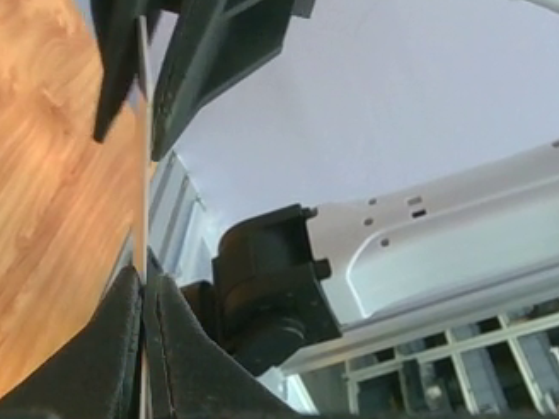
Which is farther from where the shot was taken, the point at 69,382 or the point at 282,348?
the point at 282,348

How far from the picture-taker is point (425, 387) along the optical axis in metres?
5.122

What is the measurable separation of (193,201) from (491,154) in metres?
0.307

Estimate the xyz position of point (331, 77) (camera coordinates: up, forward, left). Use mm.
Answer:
(132, 752, -48)

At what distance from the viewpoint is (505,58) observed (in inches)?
29.11

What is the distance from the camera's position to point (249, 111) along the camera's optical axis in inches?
30.33

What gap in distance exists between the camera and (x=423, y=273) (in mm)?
451

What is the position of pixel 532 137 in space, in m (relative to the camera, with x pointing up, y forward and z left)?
(0.072, 0.779, -0.245)

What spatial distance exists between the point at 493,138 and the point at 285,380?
1.134ft

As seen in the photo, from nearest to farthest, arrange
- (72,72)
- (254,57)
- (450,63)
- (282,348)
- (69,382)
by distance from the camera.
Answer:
(69,382), (254,57), (282,348), (72,72), (450,63)

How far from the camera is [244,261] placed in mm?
469

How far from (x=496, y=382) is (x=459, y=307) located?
14.605 feet

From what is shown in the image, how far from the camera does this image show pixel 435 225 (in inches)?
17.61

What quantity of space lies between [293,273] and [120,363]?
35.9 cm

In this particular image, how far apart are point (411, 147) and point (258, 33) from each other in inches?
23.07

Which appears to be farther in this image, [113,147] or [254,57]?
[113,147]

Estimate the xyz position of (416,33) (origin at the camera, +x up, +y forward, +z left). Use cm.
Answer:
(16.8, 73.0, -12.7)

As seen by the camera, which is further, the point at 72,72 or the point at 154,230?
the point at 154,230

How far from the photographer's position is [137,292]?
0.131 meters

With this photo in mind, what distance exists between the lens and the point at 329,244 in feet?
1.522

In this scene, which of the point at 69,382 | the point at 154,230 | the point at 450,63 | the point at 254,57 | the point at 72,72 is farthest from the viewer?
the point at 450,63

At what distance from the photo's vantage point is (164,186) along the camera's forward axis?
709 millimetres

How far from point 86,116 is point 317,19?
10.34 inches
